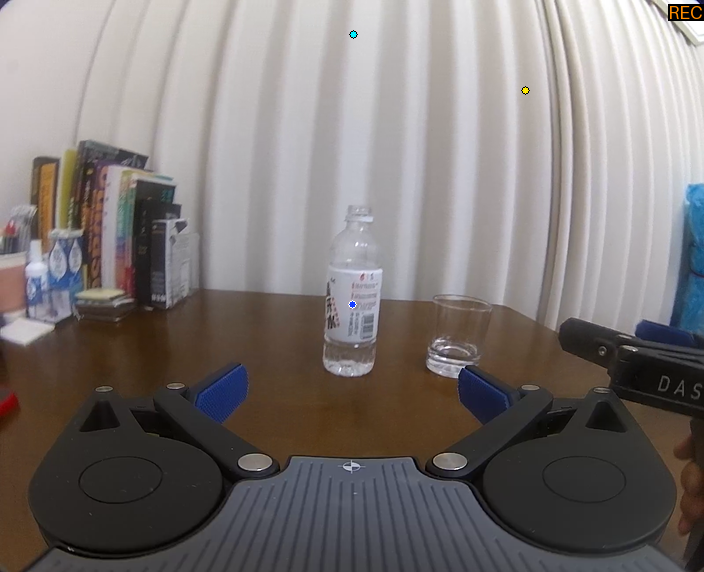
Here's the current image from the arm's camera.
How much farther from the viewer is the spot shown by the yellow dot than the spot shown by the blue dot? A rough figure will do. ~36 cm
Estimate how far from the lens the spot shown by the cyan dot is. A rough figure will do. ~61 cm
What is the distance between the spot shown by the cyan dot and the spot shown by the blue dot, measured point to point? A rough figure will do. ~69 cm
